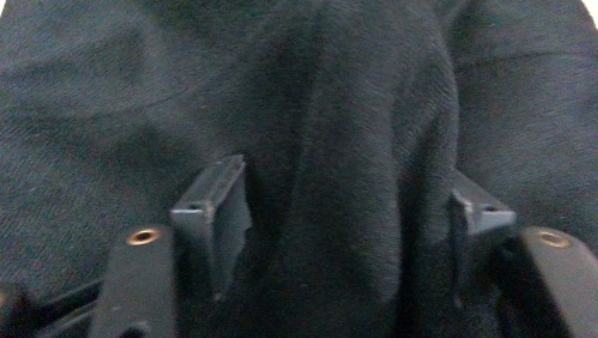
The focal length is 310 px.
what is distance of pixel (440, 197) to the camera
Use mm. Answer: Around 78 millimetres
